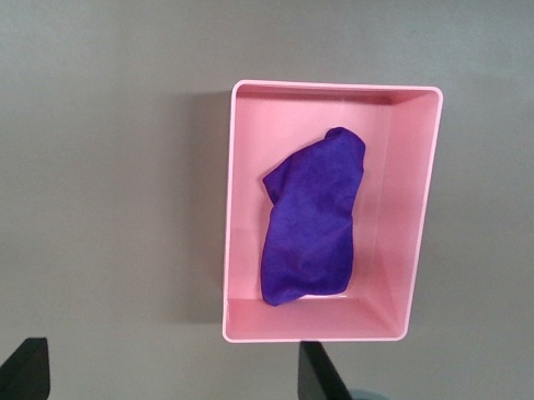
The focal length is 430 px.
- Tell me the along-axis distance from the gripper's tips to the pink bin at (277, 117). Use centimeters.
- about 42.0 centimeters
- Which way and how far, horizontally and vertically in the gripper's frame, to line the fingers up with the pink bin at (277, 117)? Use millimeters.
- 110 millimeters to the right / 116 millimeters up
